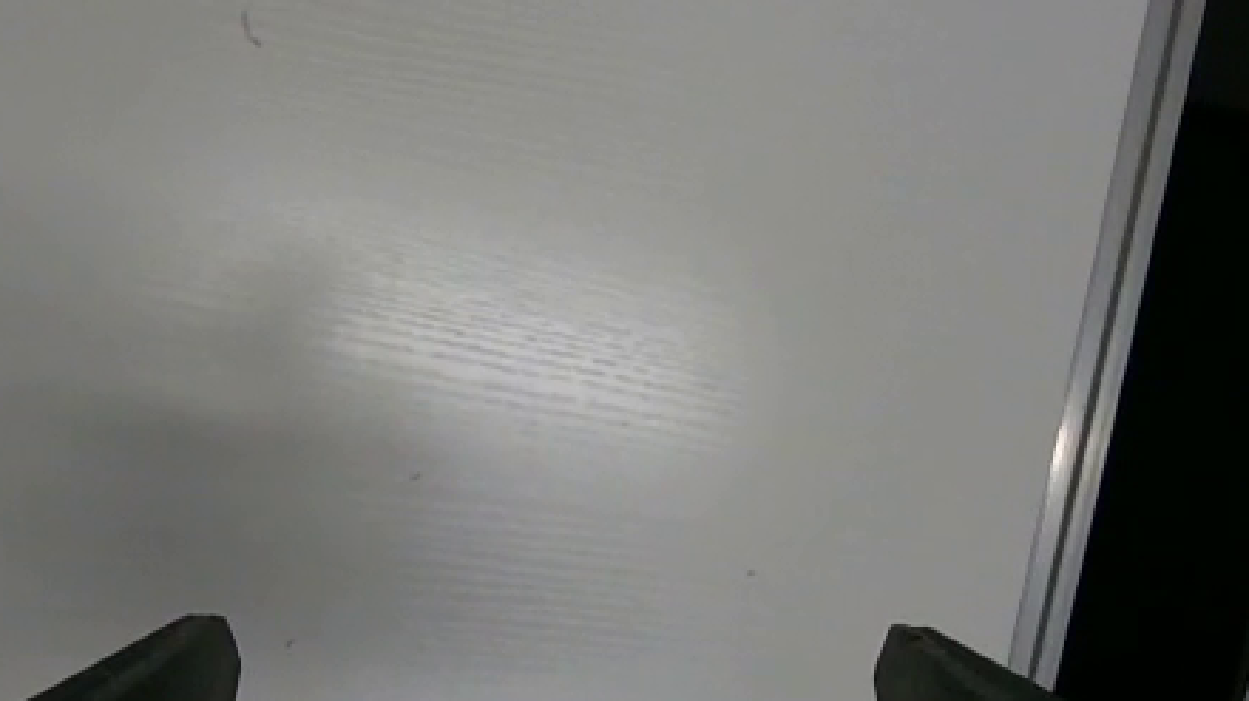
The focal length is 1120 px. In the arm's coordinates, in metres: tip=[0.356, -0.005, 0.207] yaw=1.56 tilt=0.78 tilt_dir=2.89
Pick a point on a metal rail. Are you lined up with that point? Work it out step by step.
Metal rail: at (1117, 359)
Going straight down, the gripper lands at: (397, 480)
Gap right in the image ≈ 0.272 m
Gap up in the image ≈ 0.038 m
Image right, in the arm's axes = (cos(yaw), sin(yaw)) = (cos(1.56), sin(1.56)) = (0.011, 1.000)
Image up, in the arm's axes = (-sin(yaw), cos(yaw)) = (-1.000, 0.011)
Move = gap right × image right + gap up × image up = 0.272 × (0.011, 1.000) + 0.038 × (-1.000, 0.011) = (-0.035, 0.272) m
Target = tip + move = (0.356, -0.005) + (-0.035, 0.272) = (0.321, 0.267) m
Length of the move = √((-0.035)² + 0.272²) = 0.274 m
Lined up (within 0.02 m)? 0.274 ≥ 0.02, so no
